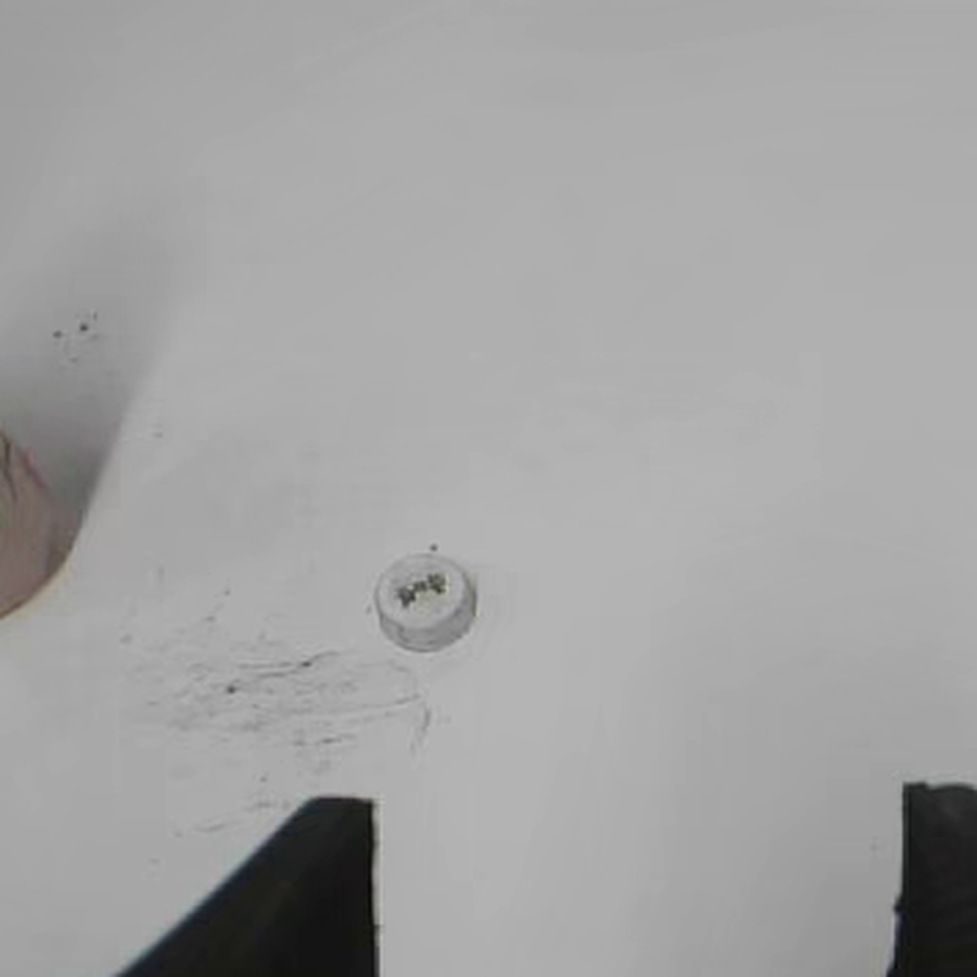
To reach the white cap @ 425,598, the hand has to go left.
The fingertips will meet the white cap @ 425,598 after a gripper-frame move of 2.5 inches left, 3.9 inches down and 11.3 inches forward.
